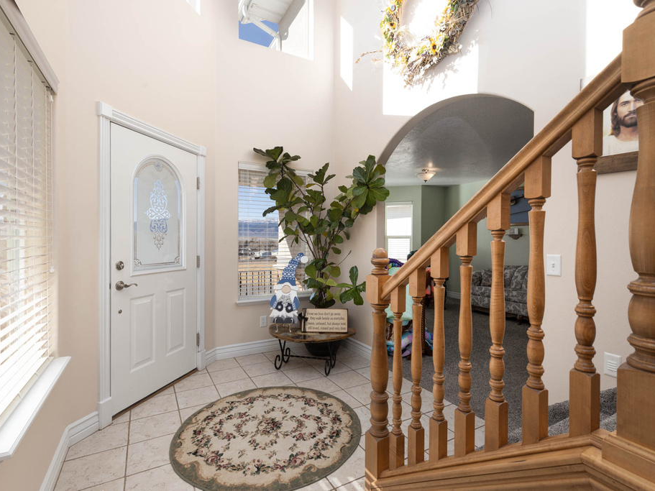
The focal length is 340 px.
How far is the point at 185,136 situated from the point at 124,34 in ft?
2.70

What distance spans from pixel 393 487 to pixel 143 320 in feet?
7.06

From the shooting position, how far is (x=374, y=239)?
11.3 ft

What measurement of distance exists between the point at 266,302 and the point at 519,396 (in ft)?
8.20

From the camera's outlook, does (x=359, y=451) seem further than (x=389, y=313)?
No

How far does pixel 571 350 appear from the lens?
181 centimetres

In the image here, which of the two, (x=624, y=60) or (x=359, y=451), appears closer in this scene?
(x=624, y=60)

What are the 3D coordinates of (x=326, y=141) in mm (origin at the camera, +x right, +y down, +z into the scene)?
(-9, -1220, 4031)

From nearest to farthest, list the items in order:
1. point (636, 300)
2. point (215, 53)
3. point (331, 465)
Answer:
point (636, 300) → point (331, 465) → point (215, 53)

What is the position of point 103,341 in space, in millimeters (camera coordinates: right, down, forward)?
(-1520, 648, 2330)

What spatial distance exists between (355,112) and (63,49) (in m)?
2.51

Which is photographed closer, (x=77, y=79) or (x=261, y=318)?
(x=77, y=79)

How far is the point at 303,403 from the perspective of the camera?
262 cm

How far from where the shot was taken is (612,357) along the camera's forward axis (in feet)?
5.37

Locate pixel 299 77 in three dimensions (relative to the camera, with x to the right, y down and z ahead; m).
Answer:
(-0.32, -1.90, 3.88)

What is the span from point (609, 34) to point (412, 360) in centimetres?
183

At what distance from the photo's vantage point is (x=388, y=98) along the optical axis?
3181 mm

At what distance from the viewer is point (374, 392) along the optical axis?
160cm

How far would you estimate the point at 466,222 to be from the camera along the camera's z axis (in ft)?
3.56

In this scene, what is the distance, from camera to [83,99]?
2.18 meters

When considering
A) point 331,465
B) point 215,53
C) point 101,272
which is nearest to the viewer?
point 331,465

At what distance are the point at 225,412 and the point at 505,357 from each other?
294 cm

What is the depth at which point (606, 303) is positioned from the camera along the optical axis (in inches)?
65.5
